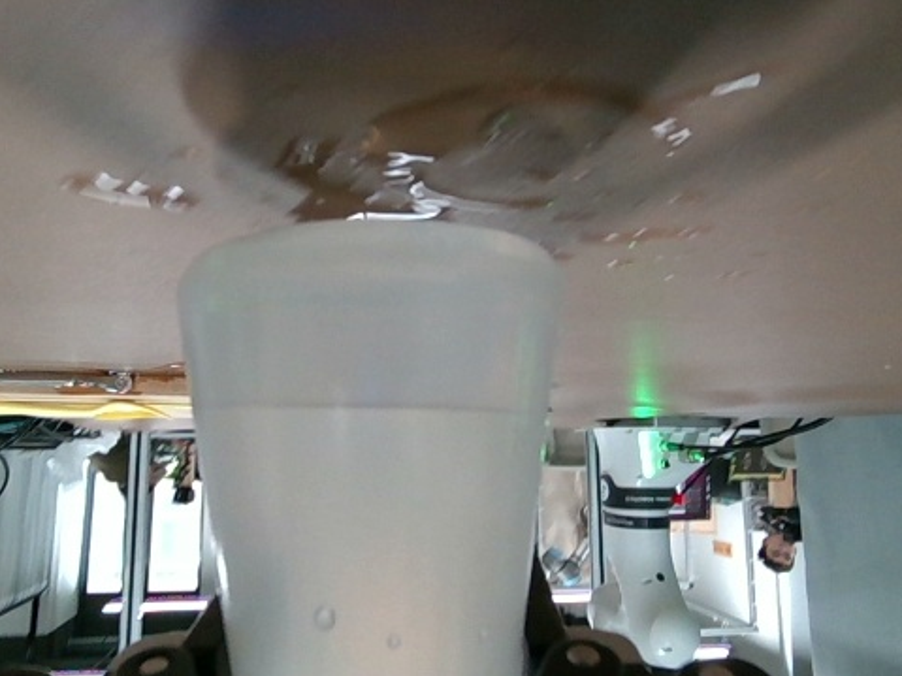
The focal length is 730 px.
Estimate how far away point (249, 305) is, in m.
0.105
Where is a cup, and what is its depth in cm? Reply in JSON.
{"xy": [368, 358], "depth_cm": 10.2}
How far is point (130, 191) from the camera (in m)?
0.156
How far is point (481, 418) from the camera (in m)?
0.109
